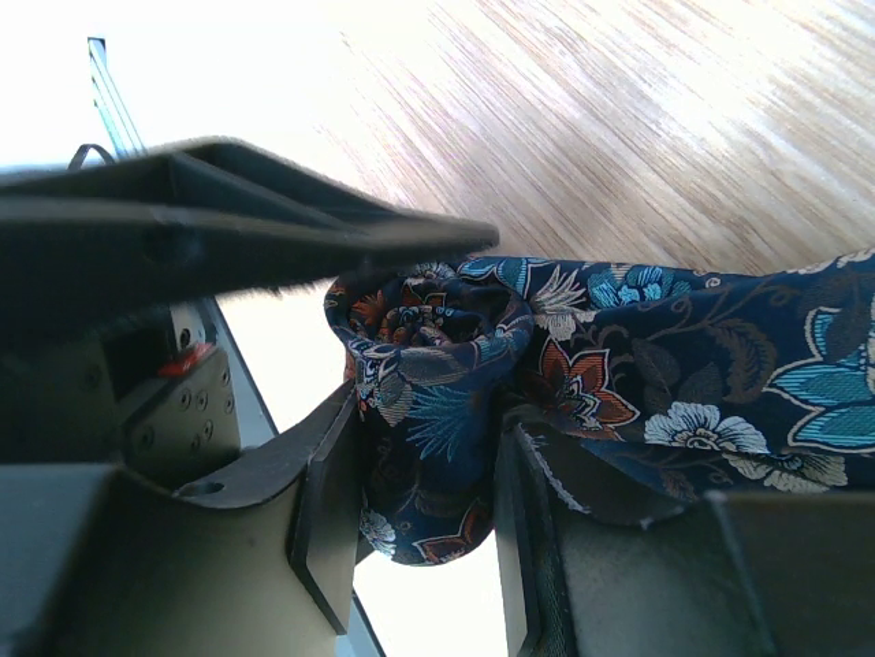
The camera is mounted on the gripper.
(1) sideways offset the navy floral fabric necktie @ (685,382) vs gripper
Solution: right by 51 millimeters
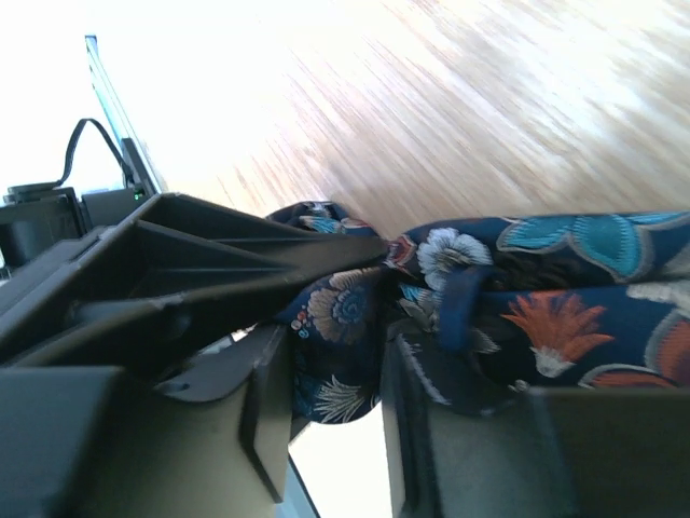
(2) sideways offset the navy floral fabric necktie @ (547,301) vs gripper
Solution: right by 46 millimeters
